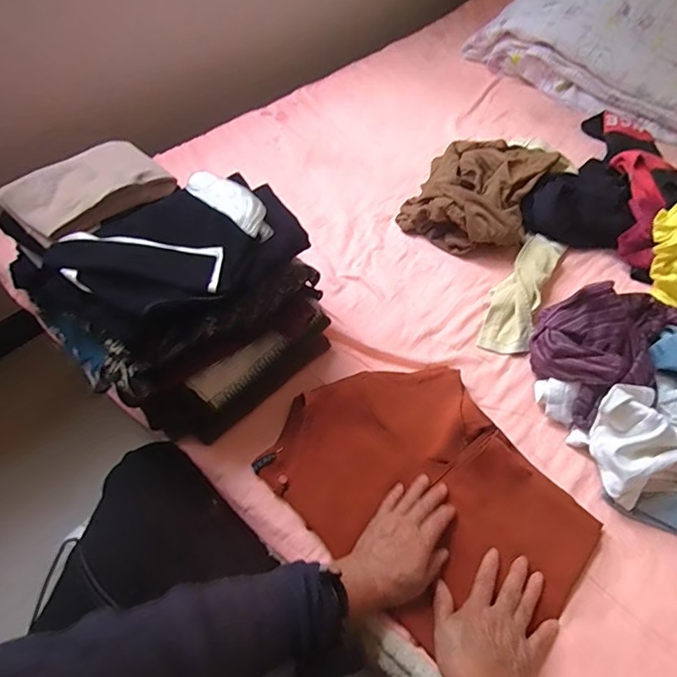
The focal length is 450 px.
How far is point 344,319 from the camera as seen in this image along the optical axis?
2.434 feet

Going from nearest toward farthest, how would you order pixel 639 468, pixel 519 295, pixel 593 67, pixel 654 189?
pixel 639 468, pixel 519 295, pixel 654 189, pixel 593 67

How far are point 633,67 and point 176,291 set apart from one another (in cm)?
130.8

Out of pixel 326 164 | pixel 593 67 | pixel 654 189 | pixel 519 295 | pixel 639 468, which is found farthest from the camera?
pixel 593 67

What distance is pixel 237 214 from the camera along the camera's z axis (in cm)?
57.6

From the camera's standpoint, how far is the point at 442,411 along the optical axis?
2.077ft

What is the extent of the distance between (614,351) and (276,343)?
0.466 metres

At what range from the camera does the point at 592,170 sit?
103.6 cm

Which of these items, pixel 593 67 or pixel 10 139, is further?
pixel 593 67

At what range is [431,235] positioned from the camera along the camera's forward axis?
0.870 meters

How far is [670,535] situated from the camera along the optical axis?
0.567 m

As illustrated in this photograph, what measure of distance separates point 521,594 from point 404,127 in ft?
3.360

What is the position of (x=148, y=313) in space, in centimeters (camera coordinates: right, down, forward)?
(-19.7, -2.6, 46.7)

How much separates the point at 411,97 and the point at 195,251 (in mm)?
945

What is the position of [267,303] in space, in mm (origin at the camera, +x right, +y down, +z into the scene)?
(-93, -46, 587)

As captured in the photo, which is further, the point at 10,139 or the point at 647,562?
the point at 10,139

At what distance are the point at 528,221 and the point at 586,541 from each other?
0.577 m

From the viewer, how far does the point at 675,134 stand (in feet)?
3.757

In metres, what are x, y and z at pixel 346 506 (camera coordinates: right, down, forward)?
(0.010, 0.208, 0.557)

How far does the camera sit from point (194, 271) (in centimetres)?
53.6

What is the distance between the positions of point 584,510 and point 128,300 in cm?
59.1

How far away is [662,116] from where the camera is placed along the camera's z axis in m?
1.144

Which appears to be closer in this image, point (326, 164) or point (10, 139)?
point (10, 139)
